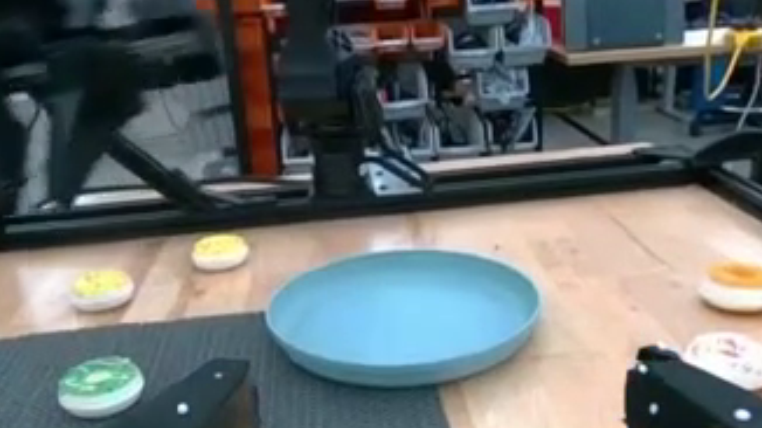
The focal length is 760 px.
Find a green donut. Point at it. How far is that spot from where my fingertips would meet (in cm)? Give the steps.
Where the fingertips would meet: at (445, 378), depth ≈ 10.9 cm
Green donut: at (104, 382), depth ≈ 44.5 cm
Ahead = object depth - fingertip depth = 44.5 - 10.9 = 33.6 cm
Right of the fingertips ≈ -16.7 cm
Down from the fingertips ≈ 5.9 cm
Straight-line distance = sqrt(ahead^2 + right^2 + down^2) = sqrt(33.6^2 + (-16.7)^2 + 5.9^2) = 38.0 cm
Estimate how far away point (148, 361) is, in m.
0.49
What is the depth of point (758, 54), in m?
2.35
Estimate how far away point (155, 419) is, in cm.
7.9
